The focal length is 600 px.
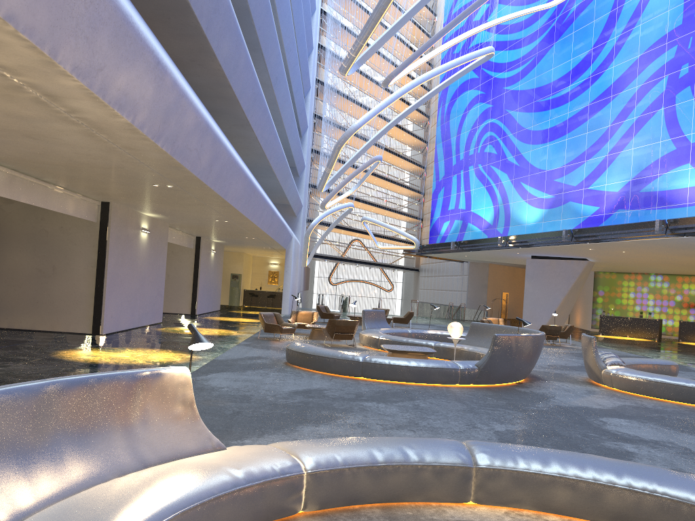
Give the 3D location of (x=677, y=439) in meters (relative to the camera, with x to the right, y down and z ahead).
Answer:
(4.19, 2.01, 7.63)

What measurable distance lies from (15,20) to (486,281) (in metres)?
43.8

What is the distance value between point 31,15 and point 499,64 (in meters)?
33.6

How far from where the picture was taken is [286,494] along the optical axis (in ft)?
13.3

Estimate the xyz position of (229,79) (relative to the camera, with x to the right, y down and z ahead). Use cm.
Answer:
(-259, -441, 1313)

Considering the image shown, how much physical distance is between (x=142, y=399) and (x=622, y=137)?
25610 mm

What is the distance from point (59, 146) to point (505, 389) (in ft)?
27.4

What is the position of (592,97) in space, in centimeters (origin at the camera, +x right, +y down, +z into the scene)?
(1100, -824, 2698)

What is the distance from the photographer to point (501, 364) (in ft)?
36.0

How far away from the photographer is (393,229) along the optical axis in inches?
1519

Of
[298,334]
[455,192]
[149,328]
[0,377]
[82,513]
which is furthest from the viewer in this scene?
[455,192]

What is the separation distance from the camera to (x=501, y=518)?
448 centimetres

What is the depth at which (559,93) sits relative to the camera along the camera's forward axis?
29212mm

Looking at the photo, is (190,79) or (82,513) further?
(190,79)

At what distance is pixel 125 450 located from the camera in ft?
12.6

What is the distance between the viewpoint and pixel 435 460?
4.60 m

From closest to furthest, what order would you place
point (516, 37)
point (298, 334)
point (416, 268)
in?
point (298, 334) < point (516, 37) < point (416, 268)

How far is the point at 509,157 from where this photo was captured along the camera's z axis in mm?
32976

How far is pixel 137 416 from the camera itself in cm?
399

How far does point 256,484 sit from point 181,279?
23.4 meters

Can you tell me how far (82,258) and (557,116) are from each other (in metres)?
23.1

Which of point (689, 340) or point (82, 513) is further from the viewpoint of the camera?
point (689, 340)

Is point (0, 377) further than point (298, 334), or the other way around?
point (298, 334)
